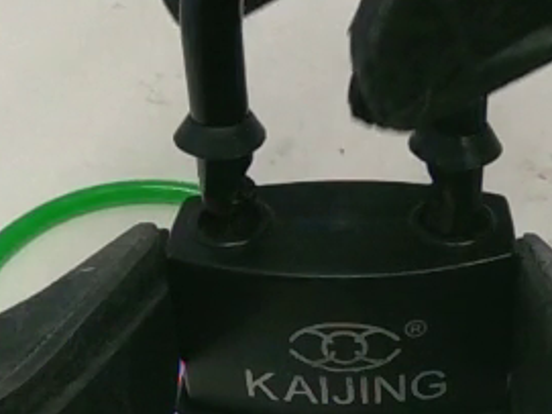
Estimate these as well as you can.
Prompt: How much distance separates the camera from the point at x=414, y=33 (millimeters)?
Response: 93 mm

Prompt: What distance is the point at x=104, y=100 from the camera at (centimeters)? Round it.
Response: 57 cm

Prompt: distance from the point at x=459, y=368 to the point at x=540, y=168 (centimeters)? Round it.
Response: 46 cm

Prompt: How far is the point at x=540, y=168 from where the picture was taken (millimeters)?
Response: 563 mm

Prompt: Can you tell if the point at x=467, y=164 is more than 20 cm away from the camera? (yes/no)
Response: no

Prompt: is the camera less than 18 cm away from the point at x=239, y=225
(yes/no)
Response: yes

